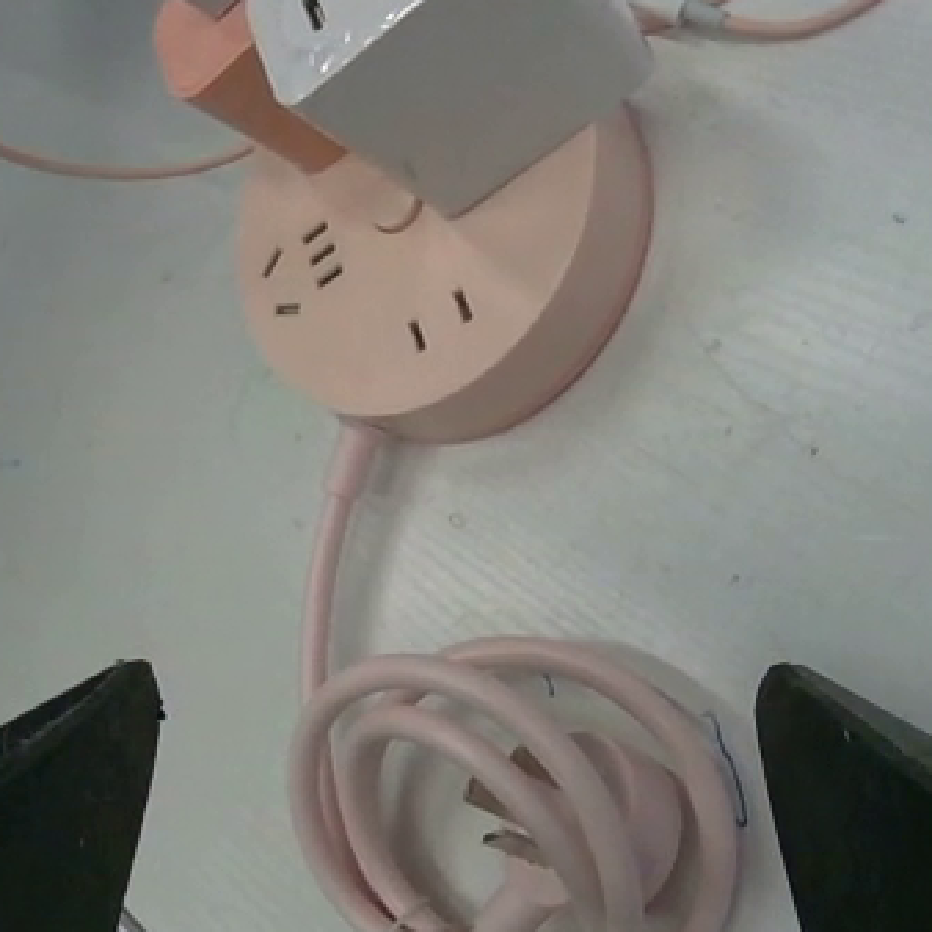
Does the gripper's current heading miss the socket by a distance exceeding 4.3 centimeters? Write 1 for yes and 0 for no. 0
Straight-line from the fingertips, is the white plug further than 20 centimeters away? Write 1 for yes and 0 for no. 0
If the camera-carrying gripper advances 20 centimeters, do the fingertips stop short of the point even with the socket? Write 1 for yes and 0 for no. 0
